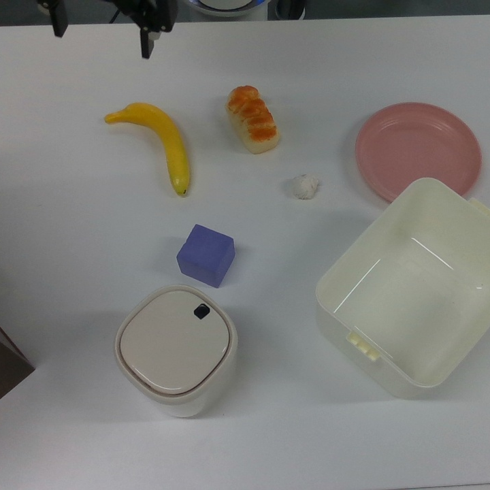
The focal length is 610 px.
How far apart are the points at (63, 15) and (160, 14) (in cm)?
11.8
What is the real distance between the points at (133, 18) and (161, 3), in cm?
3.9
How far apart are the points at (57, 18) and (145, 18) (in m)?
0.10
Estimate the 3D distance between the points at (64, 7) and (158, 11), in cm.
11.6
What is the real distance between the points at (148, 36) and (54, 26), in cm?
10.3
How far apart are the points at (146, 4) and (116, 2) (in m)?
0.04
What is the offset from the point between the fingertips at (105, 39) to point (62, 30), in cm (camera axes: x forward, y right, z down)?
-0.7, -4.3, -0.7
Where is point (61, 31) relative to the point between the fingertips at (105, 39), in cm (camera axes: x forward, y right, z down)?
-1.1, -4.3, -0.5
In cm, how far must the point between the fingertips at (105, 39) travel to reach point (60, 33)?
4.6
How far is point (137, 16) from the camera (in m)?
0.59
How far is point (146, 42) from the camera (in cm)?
61.6
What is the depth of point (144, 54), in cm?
63.1
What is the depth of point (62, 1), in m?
0.61
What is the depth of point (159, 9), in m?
0.57
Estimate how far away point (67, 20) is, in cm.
63.7
